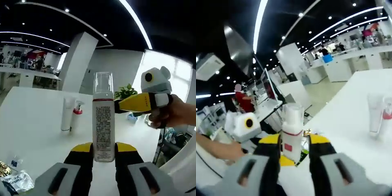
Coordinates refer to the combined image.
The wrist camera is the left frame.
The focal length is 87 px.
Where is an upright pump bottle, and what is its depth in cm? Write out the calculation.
Location: (103, 122)
Endpoints: (92, 117), (114, 117)
Apparent span = 114 − 92 = 22 px
True span ≈ 2.6 cm
Distance from the camera = focal length × true span / apparent span = 87 × 2.6 / 22 = 10.3 cm
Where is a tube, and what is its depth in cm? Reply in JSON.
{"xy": [67, 114], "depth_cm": 33.6}
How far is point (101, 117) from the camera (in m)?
0.101
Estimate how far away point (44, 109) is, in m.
0.474
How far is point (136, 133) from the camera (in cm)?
61.5
